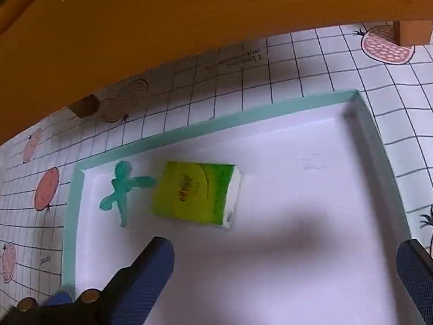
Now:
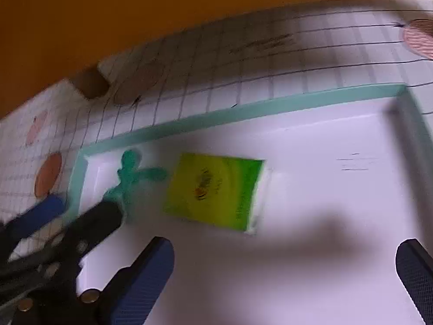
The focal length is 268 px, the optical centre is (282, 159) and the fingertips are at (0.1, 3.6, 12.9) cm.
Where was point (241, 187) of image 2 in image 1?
[215, 188]
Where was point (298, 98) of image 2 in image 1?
[265, 108]
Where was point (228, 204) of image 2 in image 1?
[206, 204]
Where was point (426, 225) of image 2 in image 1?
[381, 214]
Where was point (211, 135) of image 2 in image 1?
[190, 145]
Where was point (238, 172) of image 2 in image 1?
[213, 176]
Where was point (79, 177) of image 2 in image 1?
[78, 189]
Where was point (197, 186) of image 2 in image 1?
[180, 189]
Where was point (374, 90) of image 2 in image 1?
[332, 97]
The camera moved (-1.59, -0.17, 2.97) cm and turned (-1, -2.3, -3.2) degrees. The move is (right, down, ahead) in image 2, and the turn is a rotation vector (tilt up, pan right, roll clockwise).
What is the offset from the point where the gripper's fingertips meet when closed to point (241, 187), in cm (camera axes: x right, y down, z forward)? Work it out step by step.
Match in image 1: (215, 188)
Lens distortion: small
Corrected for the turn = (215, 188) rotated by (1, 2.3, 3.2) degrees = (225, 180)
Parallax in x = 225 - 241 = -16 px
Pixels from centre = 225 - 282 = -57 px
Depth = (focal length * move right - pixels from centre * move ahead) / parallax = (268 * (-1.59) - (-57) * 2.97) / (-16) = (-426.12 - (-169.29)) / (-16) = -256.83 / (-16) = 16.1 cm
Right of the camera = (x - centre x) * depth / focal length = (241 - 282) * 16.1 / 268 = -2.5 cm
Down from the camera = (y - centre y) * depth / focal length = (187 - 159) * 16.1 / 268 = 1.7 cm
Offset = (right, down, depth) - fingertips = (-2.5, 1.7, 16.1) - (0.1, 3.6, 12.9) = (-2.6, -1.9, 3.2) cm
Between the fingers? no
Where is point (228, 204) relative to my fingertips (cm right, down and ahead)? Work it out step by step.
Match in image 1: (206, 204)
Lens distortion: too large to triangulate
Depth by eye: about 16.1 cm
Right of the camera = (x - centre x) * depth / focal length = (228 - 282) * 16.1 / 268 = -3.2 cm
Down from the camera = (y - centre y) * depth / focal length = (204 - 159) * 16.1 / 268 = 2.7 cm
Offset = (right, down, depth) - fingertips = (-3.2, 2.7, 16.1) - (0.1, 3.6, 12.9) = (-3.3, -0.9, 3.2) cm
Between the fingers? no
